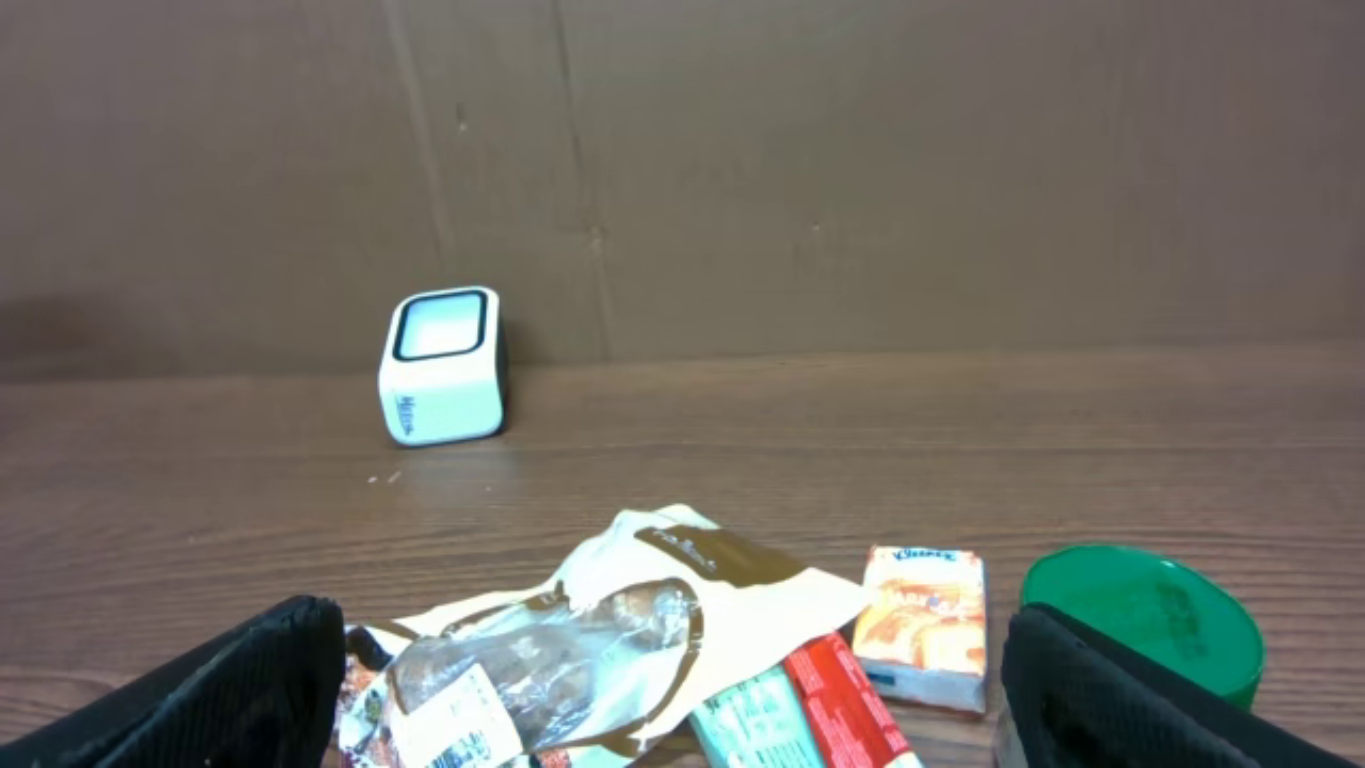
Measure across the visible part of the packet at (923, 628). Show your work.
True size ≈ 5.2 cm
Edges: (856, 625), (984, 632)
Size in the image = √((984 - 856)² + (632 - 625)²) = 128 px
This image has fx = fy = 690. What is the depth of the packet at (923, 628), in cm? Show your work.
Depth = focal length × true size / size in the image = 690 × 5.2 / 128 = 28.0 cm
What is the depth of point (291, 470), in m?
0.525
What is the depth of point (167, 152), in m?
0.638
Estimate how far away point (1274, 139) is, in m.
0.501
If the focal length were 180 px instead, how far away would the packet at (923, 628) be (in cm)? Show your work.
Depth = focal length × true size / size in the image = 180 × 5.2 / 128 = 7.3 cm
